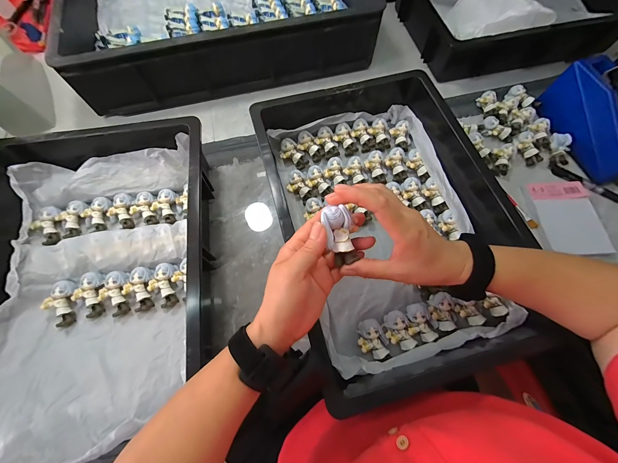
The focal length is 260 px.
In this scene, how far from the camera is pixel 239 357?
0.231 metres

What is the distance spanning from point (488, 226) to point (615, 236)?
191 millimetres

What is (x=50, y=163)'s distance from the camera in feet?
1.434

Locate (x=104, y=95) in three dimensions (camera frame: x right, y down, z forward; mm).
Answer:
(-382, -255, 492)

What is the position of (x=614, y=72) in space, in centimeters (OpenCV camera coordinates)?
(45.6, -23.7, 39.2)

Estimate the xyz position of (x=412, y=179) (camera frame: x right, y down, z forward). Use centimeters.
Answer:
(17.4, -8.6, 44.0)

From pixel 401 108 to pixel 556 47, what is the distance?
13.23 inches

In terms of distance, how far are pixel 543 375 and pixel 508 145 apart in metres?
0.468

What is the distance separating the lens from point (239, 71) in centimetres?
52.4

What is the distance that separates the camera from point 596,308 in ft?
0.799

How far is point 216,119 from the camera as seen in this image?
1.765 feet

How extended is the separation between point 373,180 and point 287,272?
0.977 feet

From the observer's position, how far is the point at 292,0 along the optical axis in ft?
1.925

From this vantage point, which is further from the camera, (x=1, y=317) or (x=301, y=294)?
(x=1, y=317)

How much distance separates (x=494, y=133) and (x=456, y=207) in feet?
0.628

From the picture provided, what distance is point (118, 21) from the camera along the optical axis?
584 millimetres

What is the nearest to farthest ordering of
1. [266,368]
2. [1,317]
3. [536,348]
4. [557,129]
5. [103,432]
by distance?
1. [266,368]
2. [103,432]
3. [1,317]
4. [557,129]
5. [536,348]

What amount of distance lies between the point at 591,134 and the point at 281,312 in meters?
0.565

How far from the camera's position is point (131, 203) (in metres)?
0.434

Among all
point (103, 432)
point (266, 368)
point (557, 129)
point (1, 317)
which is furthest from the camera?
point (557, 129)

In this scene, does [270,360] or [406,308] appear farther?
[406,308]

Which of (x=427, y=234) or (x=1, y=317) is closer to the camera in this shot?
(x=427, y=234)

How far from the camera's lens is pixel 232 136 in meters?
0.522
